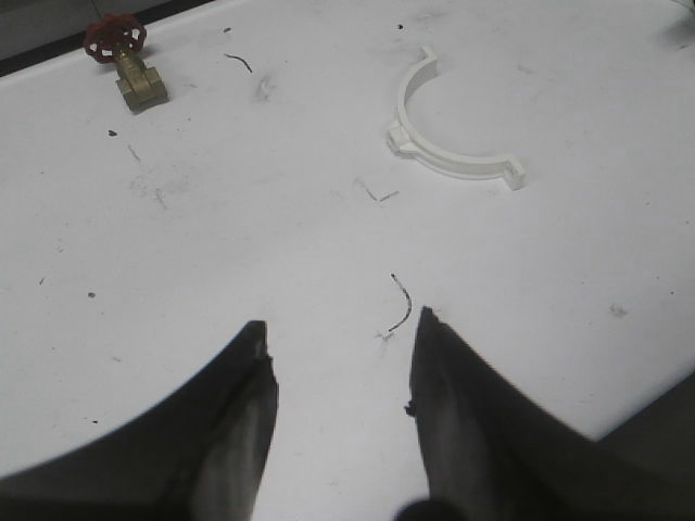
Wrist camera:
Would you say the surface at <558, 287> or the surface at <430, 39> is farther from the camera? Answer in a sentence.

Checking the surface at <558, 287> against the surface at <430, 39>, the farther from the camera turns out to be the surface at <430, 39>.

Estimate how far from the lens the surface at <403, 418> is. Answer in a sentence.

The surface at <403, 418> appears at a camera distance of 12.4 inches.

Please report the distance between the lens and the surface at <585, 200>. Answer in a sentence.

The estimated depth of the surface at <585, 200> from the camera is 15.5 inches.

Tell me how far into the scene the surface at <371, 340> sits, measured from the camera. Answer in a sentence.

Looking through the camera, the surface at <371, 340> is about 13.4 inches away.

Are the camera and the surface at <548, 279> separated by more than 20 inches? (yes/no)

No.

